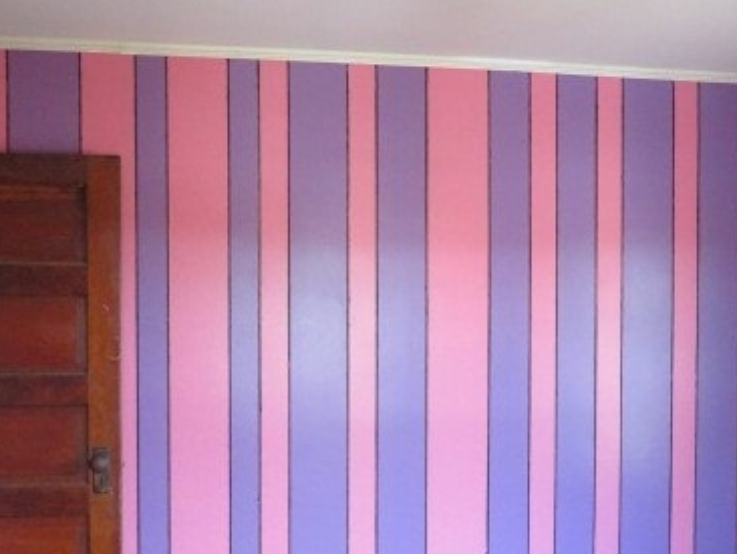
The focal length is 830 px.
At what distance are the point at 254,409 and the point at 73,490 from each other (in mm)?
615

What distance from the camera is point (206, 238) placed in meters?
2.85

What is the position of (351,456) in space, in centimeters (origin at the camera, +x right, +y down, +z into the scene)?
(-6, 62, 285)

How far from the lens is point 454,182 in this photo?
292cm

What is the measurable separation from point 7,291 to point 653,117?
2.27 meters

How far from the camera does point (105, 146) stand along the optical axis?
285cm

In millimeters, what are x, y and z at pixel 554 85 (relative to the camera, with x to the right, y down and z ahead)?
(669, -681, 2957)

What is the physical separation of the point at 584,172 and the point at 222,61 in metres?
1.31

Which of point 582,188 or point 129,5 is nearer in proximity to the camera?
point 129,5

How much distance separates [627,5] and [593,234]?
87 centimetres

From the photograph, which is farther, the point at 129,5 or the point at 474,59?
the point at 474,59

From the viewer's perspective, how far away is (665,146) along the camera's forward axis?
298 cm

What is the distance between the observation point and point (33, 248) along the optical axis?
274cm

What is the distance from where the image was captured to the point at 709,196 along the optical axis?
2976 mm

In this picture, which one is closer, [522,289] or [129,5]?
[129,5]

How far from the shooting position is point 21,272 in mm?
2709

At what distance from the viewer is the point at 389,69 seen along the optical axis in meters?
2.92

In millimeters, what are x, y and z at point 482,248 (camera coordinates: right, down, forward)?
(405, -98, 2914)

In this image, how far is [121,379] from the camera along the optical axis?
9.15 feet

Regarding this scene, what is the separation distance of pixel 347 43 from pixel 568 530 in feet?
6.08

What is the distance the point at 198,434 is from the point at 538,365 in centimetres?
120
